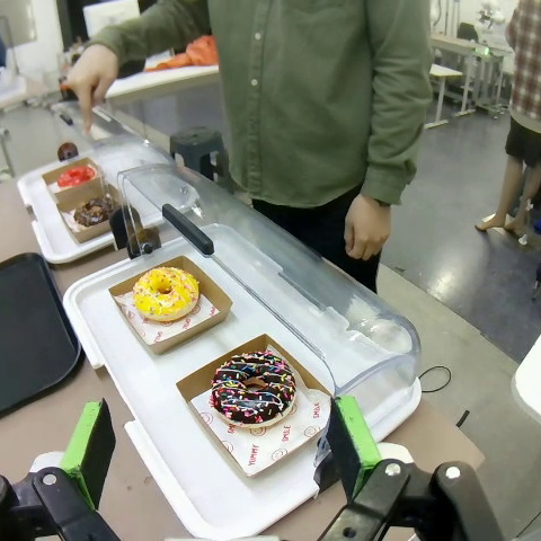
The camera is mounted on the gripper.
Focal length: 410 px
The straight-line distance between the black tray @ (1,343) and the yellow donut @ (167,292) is 278mm.
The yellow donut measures 92mm across.
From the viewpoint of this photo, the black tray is 547mm away.
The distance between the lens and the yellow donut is 579mm.
